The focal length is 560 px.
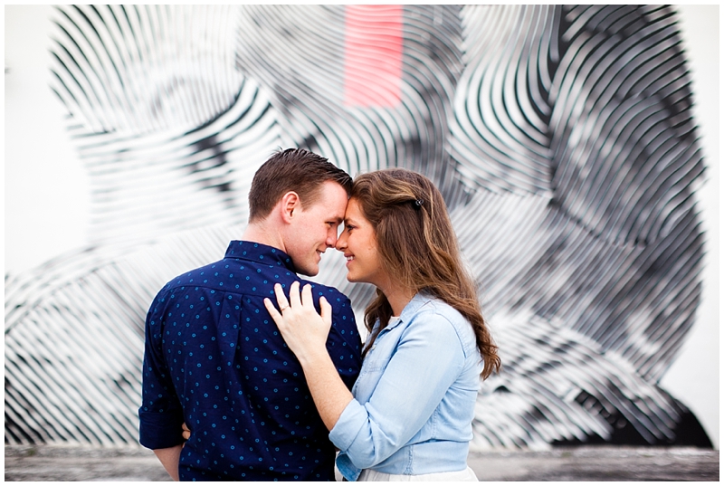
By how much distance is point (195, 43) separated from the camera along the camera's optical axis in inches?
148

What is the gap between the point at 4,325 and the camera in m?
3.79

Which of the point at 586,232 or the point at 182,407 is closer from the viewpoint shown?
the point at 182,407

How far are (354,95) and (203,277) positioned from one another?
267cm

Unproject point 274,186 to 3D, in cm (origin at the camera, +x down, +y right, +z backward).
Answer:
(-15, -24, -151)

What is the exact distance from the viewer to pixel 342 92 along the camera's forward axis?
150 inches

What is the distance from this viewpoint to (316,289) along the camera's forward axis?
1402 millimetres

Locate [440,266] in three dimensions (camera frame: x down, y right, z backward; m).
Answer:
(0.06, 0.21, -1.52)

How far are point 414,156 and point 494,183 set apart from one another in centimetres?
58

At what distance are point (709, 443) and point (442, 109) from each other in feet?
9.38

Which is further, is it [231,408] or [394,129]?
[394,129]

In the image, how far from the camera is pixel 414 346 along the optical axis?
4.44ft

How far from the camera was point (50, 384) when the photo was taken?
3770mm

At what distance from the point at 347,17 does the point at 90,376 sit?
299cm

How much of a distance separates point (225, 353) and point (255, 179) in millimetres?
503

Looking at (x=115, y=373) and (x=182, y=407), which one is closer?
(x=182, y=407)

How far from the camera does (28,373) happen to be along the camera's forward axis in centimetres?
378

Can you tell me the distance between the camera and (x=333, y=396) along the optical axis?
129 cm

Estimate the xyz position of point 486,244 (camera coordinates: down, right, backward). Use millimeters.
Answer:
(12, 850, -3797)

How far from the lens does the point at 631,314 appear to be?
3.79 metres

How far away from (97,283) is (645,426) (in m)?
3.81
